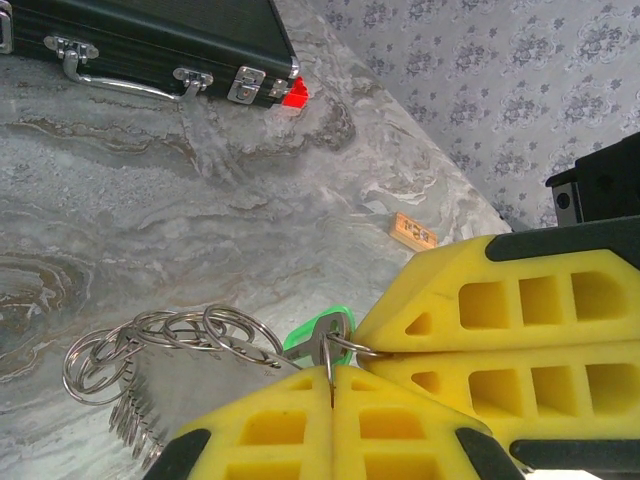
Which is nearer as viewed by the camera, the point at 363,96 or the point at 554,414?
the point at 554,414

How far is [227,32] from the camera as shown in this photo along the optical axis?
1.172 ft

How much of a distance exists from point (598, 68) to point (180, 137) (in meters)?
0.56

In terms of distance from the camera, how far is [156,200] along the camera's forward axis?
0.31m

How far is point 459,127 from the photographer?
67.6 centimetres

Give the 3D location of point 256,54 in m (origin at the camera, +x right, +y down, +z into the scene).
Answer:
(-0.064, -0.175, 0.366)

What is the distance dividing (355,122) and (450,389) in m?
0.48

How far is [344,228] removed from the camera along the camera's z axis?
0.41 meters

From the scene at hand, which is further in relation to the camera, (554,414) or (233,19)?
(233,19)

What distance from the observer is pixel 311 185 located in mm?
418

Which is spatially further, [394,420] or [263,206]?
[263,206]

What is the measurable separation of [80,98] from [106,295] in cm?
17.7

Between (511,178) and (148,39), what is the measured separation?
1.890 ft

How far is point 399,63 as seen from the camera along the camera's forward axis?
0.69 meters

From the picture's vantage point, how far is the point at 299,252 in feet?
1.19

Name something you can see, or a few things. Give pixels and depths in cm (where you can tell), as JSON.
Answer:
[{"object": "small tan tag", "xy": [412, 230], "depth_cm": 45.4}, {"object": "keyring", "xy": [151, 339]}, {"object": "green key", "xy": [318, 331]}]

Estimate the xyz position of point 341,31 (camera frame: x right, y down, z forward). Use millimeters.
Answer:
(31, -390, 727)

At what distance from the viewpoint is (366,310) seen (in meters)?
0.37
